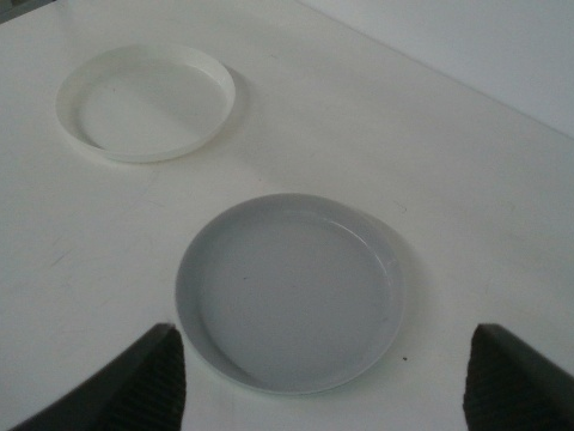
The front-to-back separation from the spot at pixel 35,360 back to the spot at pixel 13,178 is 118 mm.
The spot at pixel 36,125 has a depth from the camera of 573 mm.
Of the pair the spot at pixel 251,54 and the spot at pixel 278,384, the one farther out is the spot at pixel 251,54.
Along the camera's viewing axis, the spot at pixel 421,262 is 468 mm out.
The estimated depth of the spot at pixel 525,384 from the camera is 92 mm.
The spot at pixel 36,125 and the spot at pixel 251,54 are 255 mm apart.
